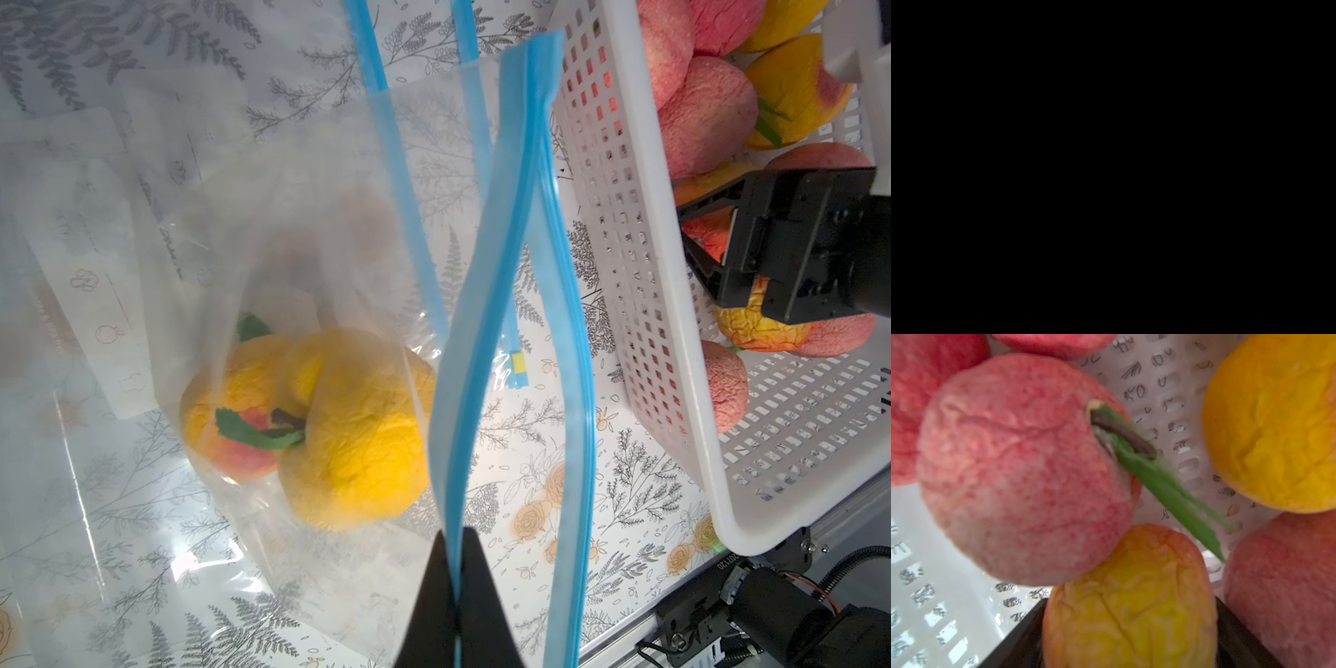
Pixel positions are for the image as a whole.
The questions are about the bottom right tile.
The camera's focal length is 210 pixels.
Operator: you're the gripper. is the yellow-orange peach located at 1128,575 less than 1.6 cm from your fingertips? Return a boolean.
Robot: False
